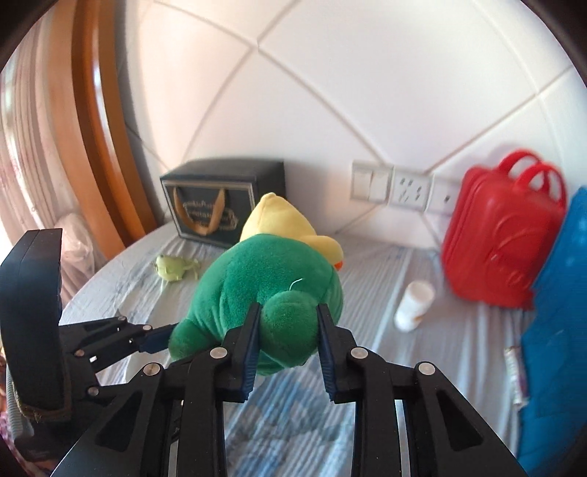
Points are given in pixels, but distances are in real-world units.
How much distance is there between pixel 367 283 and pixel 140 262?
0.535m

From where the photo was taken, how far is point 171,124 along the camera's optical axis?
18.50 inches

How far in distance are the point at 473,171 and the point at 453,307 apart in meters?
0.241

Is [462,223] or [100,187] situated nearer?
[462,223]

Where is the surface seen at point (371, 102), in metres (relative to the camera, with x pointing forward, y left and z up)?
(0.321, -0.148, 0.263)

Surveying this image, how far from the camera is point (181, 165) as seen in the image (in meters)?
0.498

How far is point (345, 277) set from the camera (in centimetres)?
41.2

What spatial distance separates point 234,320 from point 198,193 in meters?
0.371

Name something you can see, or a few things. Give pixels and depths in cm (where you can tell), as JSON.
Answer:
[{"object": "white bottle", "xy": [414, 306], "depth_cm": 27.2}, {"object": "red case", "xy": [503, 239]}, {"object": "blue board", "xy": [561, 330]}]

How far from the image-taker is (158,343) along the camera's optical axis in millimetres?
144

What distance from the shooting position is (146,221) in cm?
62.0

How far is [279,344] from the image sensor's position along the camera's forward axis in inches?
3.67

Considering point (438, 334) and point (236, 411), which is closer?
point (236, 411)

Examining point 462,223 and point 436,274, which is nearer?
point 462,223

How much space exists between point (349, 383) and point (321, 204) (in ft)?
1.469

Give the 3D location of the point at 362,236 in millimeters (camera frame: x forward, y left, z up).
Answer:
(500, -169, 32)

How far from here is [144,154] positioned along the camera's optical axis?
0.556 meters

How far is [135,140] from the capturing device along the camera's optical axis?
530 millimetres
